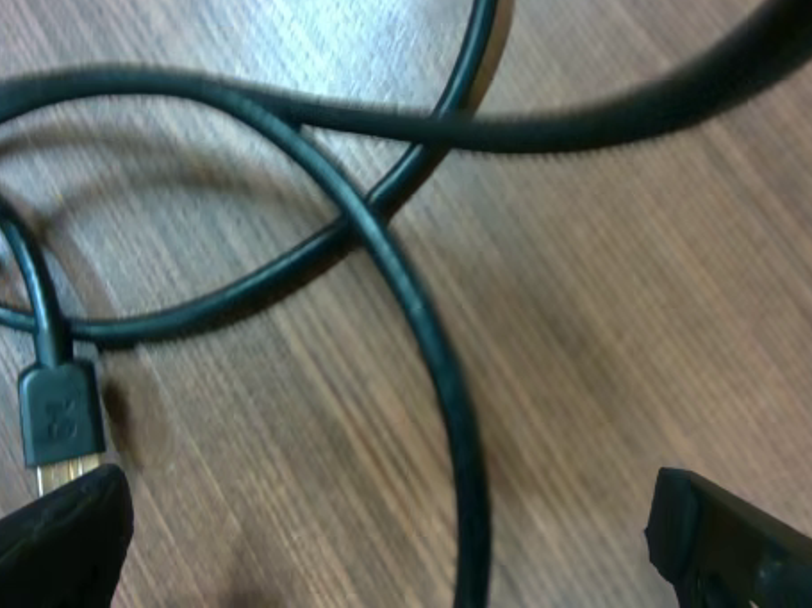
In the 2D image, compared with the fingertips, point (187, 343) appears higher.
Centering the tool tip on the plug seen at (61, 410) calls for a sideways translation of 2.9 in to the left.
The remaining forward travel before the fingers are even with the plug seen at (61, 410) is 1.2 in.
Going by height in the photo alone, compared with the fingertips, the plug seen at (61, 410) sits higher.
